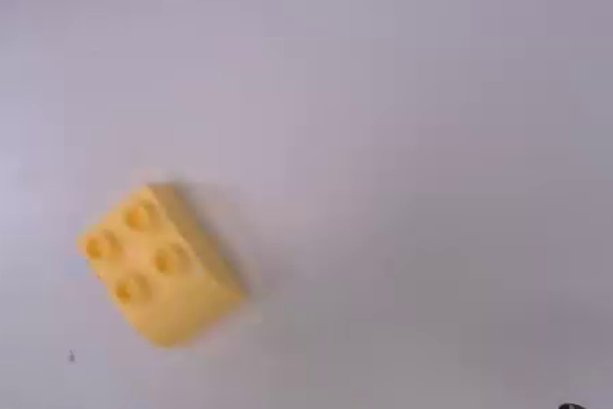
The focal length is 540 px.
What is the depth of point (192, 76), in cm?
17.3
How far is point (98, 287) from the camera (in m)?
0.187
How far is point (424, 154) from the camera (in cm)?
16.3
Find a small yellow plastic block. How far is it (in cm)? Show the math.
Position in the image: (161, 265)
Edges: (117, 206), (203, 327)
Size in the image = √((203 - 117)² + (327 - 206)²) = 148 px
Physical size ≈ 4.6 cm
Depth = focal length · physical size / size in the image = 540 · 4.6 / 148 = 16.8 cm
